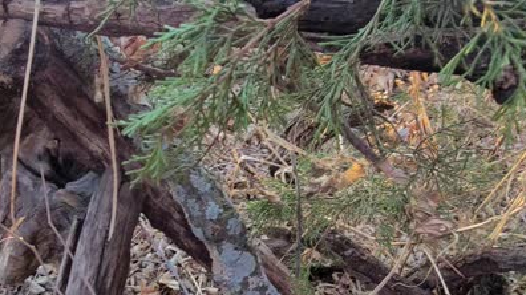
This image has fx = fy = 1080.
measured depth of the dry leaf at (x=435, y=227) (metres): 2.12
